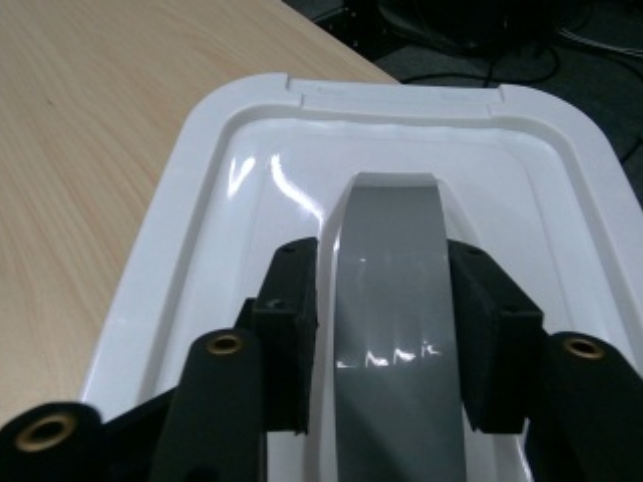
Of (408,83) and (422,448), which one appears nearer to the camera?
(422,448)

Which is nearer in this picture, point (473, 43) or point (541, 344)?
point (541, 344)

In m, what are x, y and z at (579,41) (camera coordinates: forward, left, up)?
(1.646, -0.996, 0.771)

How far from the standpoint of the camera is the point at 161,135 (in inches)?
14.13

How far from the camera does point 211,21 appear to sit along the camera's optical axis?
456mm

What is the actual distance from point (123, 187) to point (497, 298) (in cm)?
31.2

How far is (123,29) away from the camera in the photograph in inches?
17.56

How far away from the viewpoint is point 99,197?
0.321 meters

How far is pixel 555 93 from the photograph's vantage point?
4.926 ft

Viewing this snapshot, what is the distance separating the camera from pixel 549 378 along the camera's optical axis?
0.063m

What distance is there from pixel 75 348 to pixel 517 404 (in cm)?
25.8

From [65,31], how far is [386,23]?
54.38 inches

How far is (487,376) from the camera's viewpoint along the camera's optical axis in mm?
73

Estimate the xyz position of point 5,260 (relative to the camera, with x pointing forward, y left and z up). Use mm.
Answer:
(291, 209, -13)

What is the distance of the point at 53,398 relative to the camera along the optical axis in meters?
0.241

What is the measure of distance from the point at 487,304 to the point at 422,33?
171.7cm

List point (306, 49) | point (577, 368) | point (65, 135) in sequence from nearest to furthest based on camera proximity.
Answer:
1. point (577, 368)
2. point (65, 135)
3. point (306, 49)
